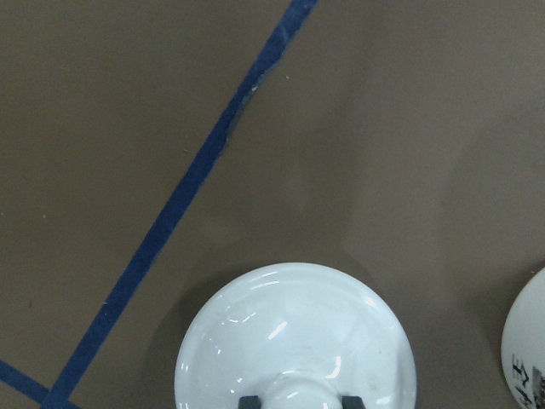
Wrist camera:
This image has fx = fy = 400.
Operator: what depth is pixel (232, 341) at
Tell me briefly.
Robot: It's about 17.5 cm away.
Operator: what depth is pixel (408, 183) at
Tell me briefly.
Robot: It's about 18.5 cm away.
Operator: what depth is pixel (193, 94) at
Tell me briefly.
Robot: It's about 18.3 cm away.
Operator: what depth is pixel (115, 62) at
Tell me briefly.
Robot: It's about 18.2 cm away.
